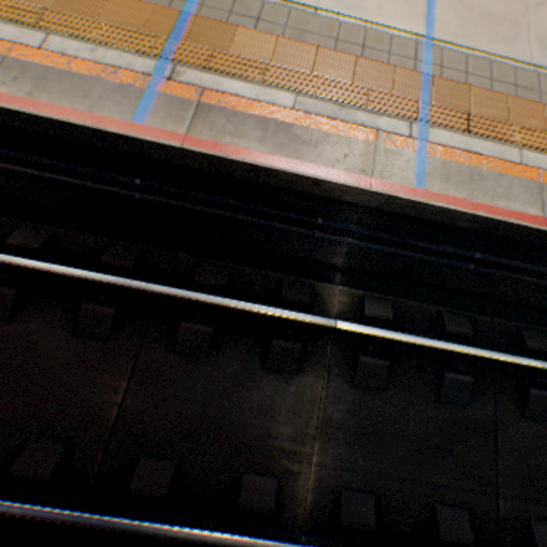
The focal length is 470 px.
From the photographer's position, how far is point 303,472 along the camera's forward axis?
5.02 metres

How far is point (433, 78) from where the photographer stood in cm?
546

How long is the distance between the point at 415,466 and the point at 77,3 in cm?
636

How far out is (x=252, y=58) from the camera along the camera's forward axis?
5316mm

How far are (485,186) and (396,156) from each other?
1073mm

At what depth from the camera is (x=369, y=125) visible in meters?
5.11

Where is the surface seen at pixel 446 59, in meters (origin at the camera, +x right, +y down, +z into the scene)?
(2.26, -2.79, 5.61)

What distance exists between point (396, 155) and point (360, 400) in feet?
8.97

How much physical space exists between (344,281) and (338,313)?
524 millimetres

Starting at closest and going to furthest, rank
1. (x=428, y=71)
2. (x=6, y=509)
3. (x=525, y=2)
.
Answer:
(x=6, y=509), (x=428, y=71), (x=525, y=2)

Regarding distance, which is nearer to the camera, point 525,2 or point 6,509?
point 6,509

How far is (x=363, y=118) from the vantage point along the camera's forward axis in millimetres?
5141

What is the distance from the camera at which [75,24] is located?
5268 mm

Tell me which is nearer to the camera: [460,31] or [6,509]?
[6,509]

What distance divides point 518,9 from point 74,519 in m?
8.00

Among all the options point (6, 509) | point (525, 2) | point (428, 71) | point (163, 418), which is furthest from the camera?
point (525, 2)

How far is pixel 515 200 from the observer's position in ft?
16.2

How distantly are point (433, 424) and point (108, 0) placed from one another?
611 cm

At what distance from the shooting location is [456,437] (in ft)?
17.1

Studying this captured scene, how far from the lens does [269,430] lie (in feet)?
16.9

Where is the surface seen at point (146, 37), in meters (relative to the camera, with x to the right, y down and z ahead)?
(-1.44, -2.71, 5.28)

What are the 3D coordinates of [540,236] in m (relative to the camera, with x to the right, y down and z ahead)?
(3.01, -0.42, 4.95)

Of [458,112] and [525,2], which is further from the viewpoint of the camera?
[525,2]
